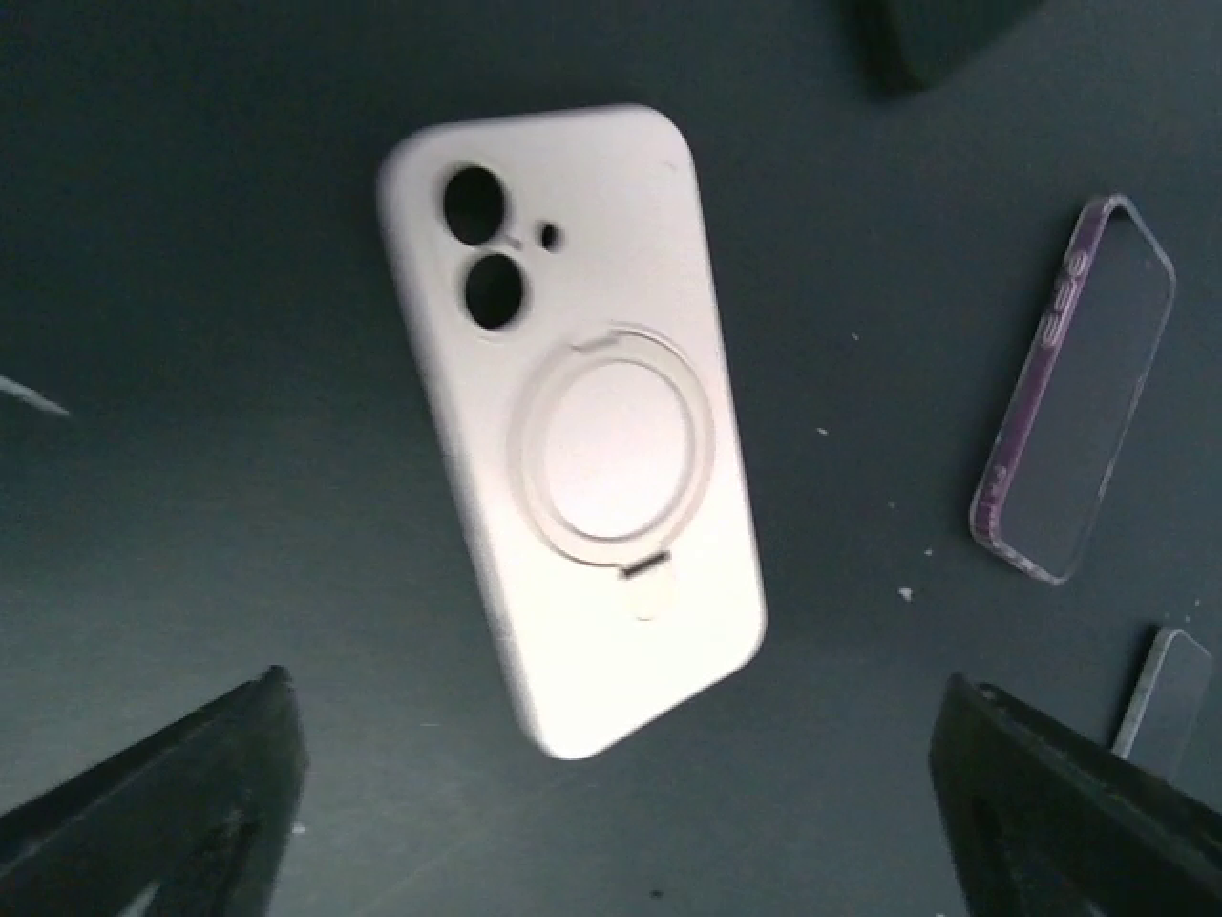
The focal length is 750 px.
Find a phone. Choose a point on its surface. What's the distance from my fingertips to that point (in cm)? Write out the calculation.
Where the fingertips would meet: pixel (617, 723), depth: about 9.6 cm
Phone: pixel (548, 249), depth: about 16.3 cm
Ahead = object depth - fingertip depth = 16.3 - 9.6 = 6.7 cm
Right of the fingertips: about -1.4 cm
Down from the fingertips: about -8.0 cm
Distance = sqrt(ahead^2 + right^2 + down^2) = sqrt(6.7^2 + (-1.4)^2 + (-8.0)^2) = 10.5 cm
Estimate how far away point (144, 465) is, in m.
0.137
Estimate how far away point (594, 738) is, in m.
0.191
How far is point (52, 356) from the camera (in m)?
0.127
